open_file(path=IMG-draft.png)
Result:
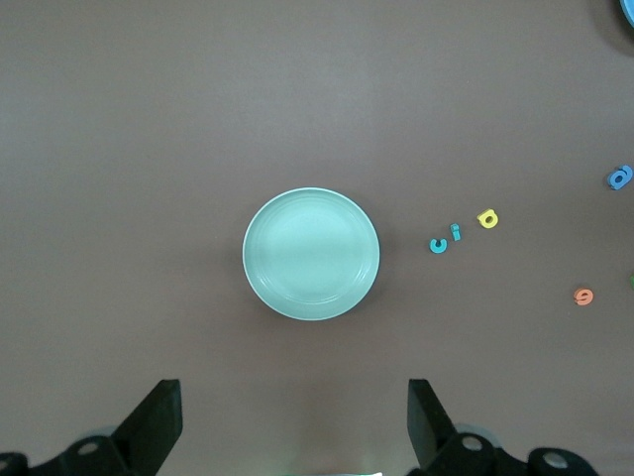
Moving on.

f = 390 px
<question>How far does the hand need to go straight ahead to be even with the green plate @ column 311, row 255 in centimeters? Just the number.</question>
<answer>41.4</answer>
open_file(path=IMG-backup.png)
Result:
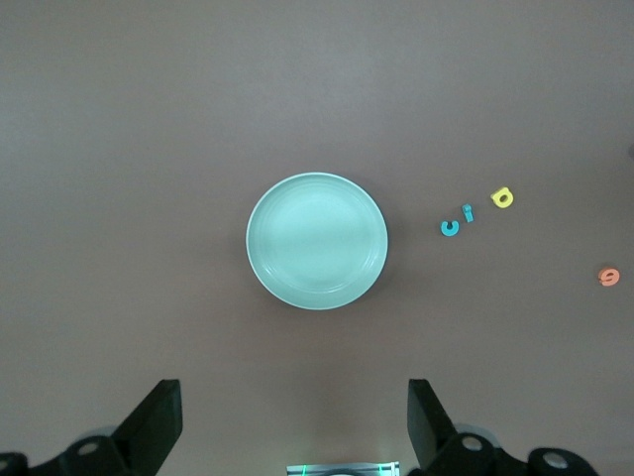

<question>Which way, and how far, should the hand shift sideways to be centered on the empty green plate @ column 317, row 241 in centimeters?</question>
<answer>right 0.6</answer>
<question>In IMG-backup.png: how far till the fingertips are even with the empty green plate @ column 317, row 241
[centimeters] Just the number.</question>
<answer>39.7</answer>
